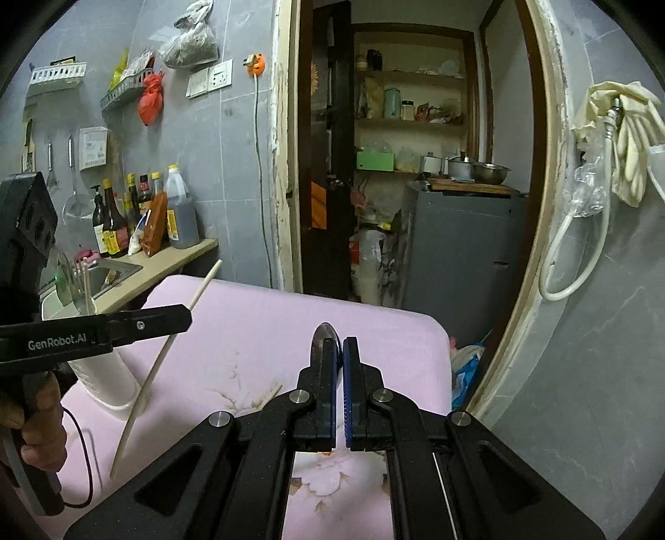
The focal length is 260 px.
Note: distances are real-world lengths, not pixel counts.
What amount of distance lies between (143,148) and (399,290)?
1351mm

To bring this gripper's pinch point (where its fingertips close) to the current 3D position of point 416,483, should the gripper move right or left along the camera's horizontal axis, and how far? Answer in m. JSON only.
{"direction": "right", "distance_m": 0.018}

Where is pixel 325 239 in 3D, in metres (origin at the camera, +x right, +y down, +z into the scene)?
(-0.053, -0.241, 1.482)

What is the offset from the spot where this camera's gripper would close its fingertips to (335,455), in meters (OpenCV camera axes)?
(0.000, 0.124, 0.065)

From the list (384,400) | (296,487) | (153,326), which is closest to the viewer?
(384,400)

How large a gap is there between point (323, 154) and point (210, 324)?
1216mm

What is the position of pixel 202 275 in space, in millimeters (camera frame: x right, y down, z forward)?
(-452, -18, 795)

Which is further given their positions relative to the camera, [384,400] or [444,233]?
[444,233]

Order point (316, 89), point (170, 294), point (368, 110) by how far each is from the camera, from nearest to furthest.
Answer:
point (170, 294), point (316, 89), point (368, 110)

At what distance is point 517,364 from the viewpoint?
636 mm

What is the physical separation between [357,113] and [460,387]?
175.4 cm

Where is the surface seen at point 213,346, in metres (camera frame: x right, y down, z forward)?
(-0.168, 0.092, 0.318)

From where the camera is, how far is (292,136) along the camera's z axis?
576 millimetres

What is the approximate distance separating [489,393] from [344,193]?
1194 mm

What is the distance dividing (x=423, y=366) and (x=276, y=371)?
0.179 meters

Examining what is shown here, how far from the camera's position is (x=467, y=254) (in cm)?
90.7

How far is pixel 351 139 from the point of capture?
4.323 ft

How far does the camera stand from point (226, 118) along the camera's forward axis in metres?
0.544

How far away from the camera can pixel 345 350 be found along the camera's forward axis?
110mm

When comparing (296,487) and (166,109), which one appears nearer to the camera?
(296,487)

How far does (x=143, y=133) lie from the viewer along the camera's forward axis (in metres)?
0.612

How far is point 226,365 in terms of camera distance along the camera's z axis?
0.965ft

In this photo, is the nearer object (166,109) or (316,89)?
(166,109)

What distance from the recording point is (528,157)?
2.487 feet

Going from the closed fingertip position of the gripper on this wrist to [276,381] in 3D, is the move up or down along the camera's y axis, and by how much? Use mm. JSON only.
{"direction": "down", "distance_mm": 82}

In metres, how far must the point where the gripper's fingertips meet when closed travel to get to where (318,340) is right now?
0.011

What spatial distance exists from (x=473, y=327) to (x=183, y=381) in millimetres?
1152
